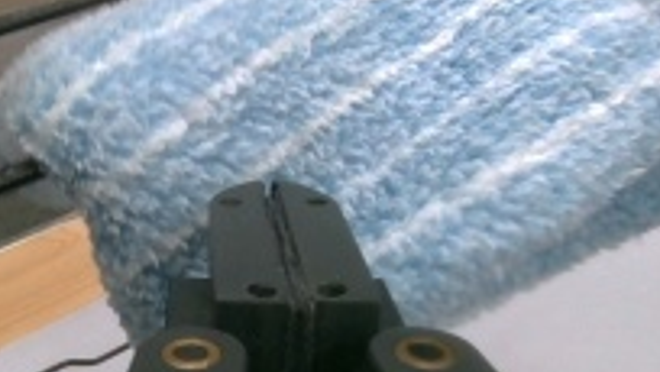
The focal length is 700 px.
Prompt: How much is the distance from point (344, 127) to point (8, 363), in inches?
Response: 12.6 inches

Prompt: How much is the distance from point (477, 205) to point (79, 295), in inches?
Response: 14.1 inches

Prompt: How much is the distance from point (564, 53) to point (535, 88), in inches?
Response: 0.4 inches

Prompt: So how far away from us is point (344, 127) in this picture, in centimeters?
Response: 13.8 centimeters

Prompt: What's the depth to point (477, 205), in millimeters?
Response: 147 millimeters

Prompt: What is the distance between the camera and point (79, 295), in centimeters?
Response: 44.0 centimeters

